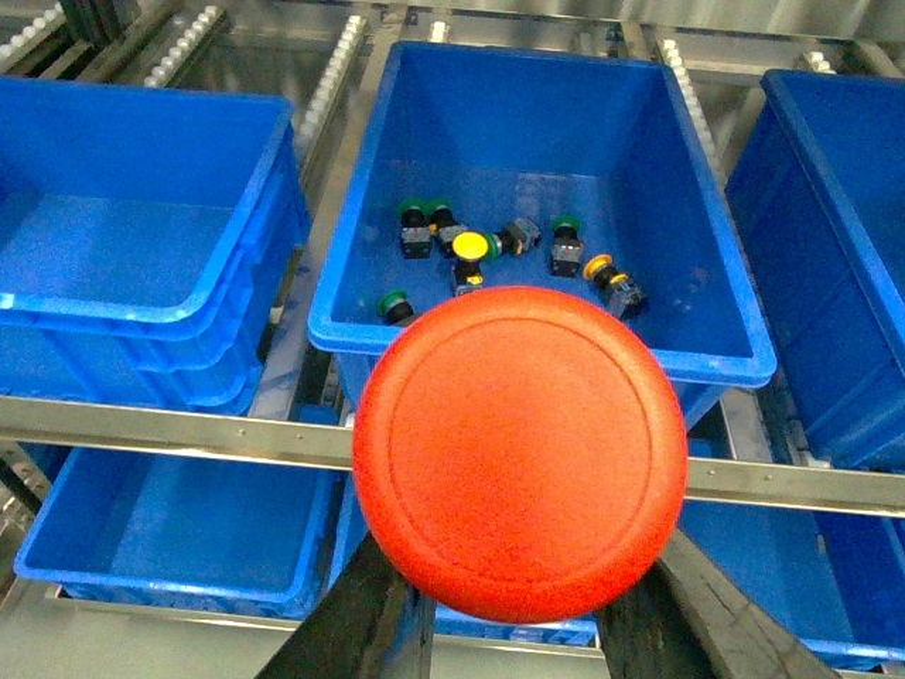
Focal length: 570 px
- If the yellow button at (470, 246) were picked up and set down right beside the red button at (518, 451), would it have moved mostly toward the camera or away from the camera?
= toward the camera
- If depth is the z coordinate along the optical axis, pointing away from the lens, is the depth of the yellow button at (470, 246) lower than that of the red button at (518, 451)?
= no
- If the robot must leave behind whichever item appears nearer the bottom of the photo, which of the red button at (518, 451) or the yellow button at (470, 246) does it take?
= the yellow button
